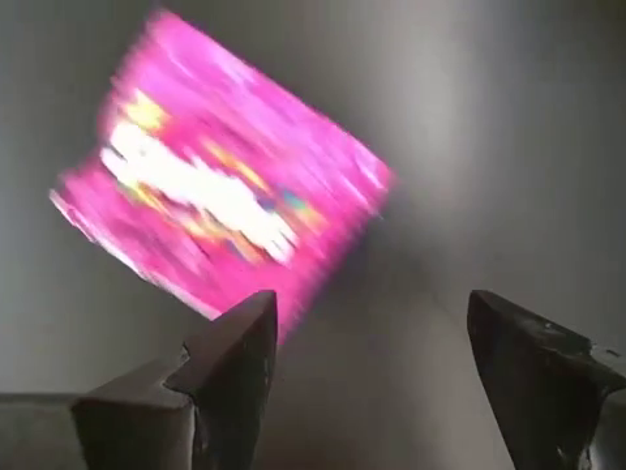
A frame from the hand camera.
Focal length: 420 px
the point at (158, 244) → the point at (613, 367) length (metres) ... 0.121
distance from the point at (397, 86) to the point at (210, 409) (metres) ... 0.105
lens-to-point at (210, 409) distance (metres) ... 0.064
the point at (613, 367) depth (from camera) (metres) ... 0.064
